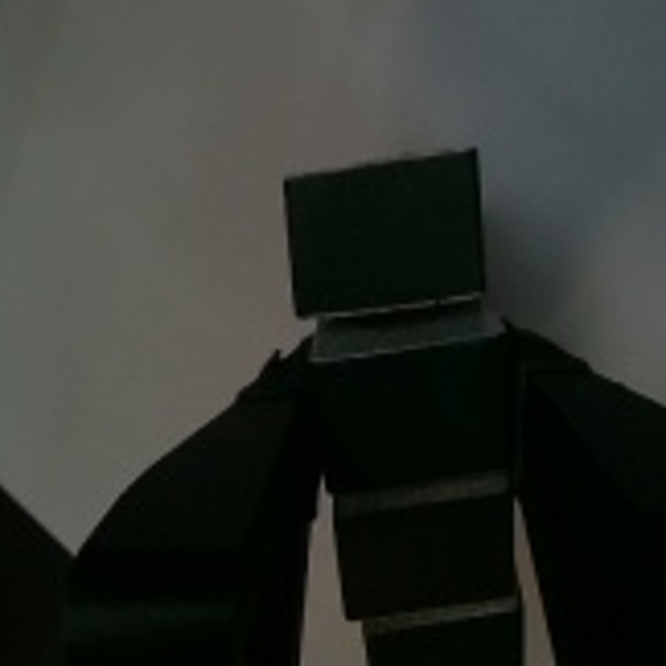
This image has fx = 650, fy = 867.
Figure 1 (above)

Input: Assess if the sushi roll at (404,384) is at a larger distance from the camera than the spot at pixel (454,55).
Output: no
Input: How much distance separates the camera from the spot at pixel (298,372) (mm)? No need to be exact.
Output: The camera is 123mm from the spot at pixel (298,372).
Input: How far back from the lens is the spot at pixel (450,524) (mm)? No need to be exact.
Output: Looks like 109mm.
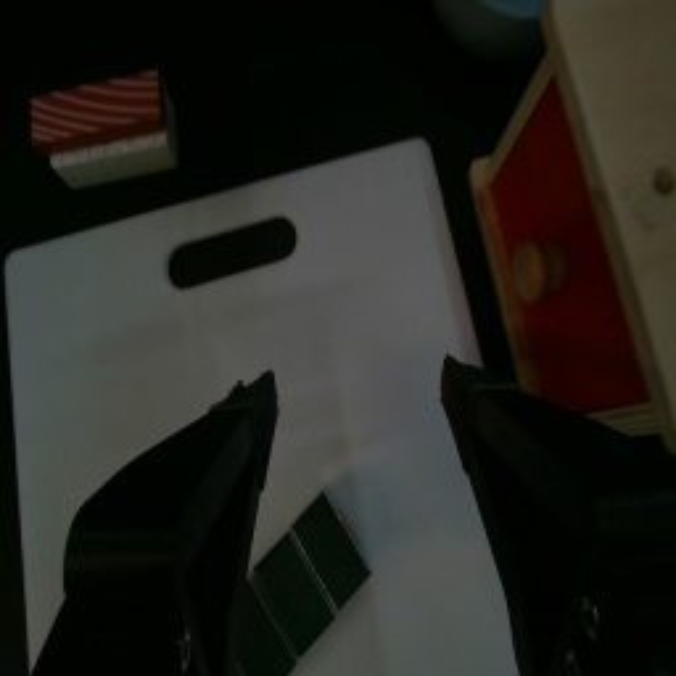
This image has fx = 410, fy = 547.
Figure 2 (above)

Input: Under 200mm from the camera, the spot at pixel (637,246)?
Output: yes
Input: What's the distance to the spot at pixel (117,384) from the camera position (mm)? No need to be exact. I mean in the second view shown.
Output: Roughly 232mm.
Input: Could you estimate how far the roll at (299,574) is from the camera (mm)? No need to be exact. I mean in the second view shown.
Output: Approximately 185mm.
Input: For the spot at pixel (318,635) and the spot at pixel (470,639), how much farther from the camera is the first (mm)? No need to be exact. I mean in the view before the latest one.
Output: Roughly 105mm farther from the camera.
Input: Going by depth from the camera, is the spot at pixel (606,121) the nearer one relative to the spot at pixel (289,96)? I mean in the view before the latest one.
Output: yes
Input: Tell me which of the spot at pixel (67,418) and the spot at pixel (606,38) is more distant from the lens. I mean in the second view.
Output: The spot at pixel (67,418).
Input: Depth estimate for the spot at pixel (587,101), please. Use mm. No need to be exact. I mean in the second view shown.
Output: 160mm.
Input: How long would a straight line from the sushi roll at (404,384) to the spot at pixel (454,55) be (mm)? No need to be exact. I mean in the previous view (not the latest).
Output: Around 90mm.
